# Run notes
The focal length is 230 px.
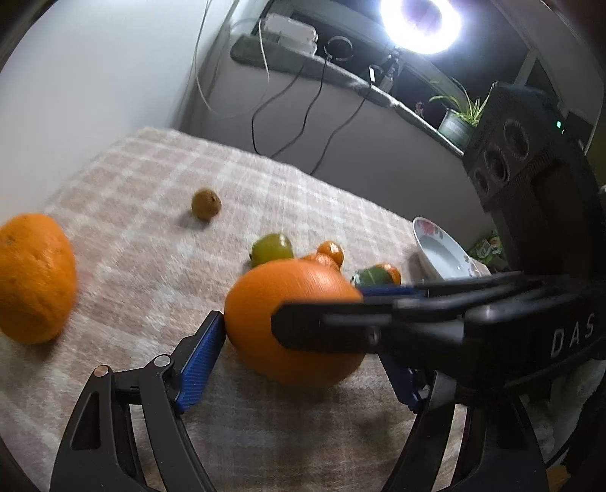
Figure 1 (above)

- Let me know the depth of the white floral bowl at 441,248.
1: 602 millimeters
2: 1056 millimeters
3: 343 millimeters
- 3
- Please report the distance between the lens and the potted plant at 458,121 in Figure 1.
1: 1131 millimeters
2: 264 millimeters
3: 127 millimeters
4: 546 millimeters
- 4
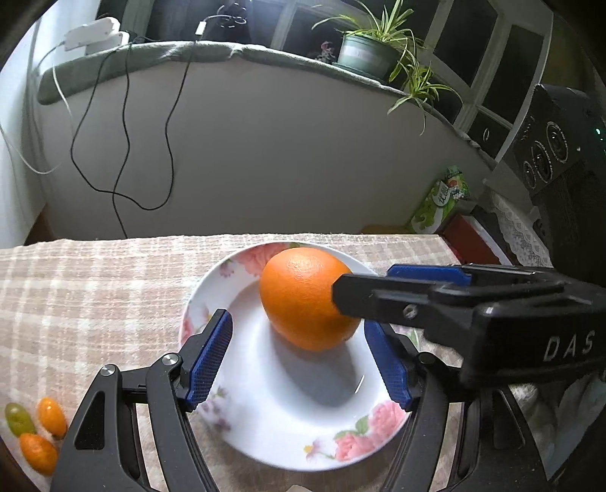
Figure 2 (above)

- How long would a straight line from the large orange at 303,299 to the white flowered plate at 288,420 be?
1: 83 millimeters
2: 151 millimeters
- 1
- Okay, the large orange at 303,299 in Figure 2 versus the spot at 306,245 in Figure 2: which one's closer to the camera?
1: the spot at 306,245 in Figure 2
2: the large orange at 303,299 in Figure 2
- 2
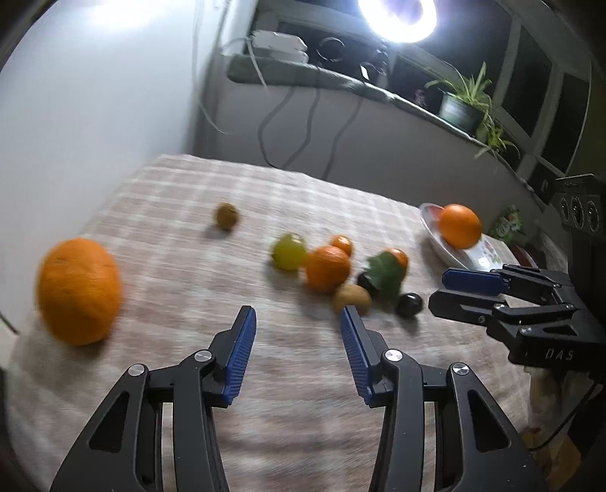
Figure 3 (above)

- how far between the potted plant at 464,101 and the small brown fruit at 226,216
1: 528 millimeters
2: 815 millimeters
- 2
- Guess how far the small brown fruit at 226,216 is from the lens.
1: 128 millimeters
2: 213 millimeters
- 2
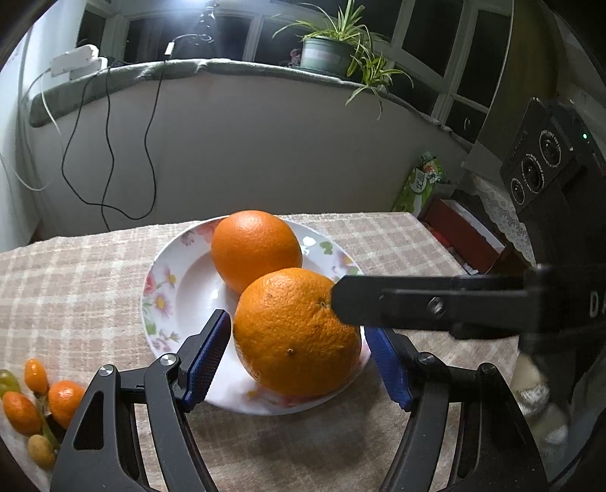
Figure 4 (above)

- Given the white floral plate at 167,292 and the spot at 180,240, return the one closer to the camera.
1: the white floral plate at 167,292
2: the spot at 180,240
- 1
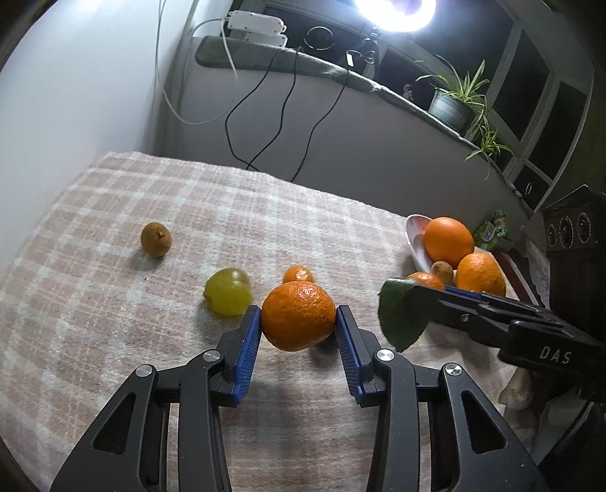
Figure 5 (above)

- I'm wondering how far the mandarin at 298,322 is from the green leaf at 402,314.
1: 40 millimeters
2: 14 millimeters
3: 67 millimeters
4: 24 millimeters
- 3
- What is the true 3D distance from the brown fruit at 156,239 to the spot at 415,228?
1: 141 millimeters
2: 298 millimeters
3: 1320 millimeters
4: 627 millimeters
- 2
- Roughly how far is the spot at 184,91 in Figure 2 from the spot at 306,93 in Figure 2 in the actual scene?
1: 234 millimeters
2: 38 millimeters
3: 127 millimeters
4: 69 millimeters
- 1
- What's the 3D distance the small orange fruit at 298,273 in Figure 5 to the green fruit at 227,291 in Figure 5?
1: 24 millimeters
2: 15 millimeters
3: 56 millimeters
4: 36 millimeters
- 3
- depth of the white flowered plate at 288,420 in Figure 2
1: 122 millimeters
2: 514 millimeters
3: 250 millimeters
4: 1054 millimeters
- 1
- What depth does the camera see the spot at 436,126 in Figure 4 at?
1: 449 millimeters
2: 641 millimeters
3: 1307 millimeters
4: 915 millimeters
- 2
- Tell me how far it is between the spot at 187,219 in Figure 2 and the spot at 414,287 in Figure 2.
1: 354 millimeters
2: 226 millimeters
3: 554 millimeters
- 3
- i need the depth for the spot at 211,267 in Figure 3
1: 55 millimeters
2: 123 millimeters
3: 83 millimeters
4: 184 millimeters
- 4
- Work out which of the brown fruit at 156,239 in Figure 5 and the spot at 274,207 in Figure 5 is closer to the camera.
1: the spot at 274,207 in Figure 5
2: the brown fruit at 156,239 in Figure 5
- 2
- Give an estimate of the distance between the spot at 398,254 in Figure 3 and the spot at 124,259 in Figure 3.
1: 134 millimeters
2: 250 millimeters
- 2
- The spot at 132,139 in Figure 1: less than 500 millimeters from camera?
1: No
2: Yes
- 2
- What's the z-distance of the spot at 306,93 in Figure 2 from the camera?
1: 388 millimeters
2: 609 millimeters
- 1
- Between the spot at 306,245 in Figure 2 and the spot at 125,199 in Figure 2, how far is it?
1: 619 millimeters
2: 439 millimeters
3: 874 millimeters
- 2
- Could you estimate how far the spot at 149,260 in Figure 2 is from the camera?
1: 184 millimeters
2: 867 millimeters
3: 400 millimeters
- 1
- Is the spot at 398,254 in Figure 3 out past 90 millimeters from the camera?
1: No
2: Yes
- 2
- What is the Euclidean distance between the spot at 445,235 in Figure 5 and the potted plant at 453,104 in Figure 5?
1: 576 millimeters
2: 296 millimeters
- 1
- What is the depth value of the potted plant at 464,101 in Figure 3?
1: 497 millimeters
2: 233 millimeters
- 1
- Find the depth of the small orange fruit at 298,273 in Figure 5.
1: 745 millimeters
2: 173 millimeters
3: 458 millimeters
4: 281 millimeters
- 2
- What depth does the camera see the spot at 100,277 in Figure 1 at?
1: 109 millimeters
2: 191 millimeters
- 1
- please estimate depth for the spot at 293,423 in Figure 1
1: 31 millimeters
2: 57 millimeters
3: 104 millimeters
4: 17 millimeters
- 3
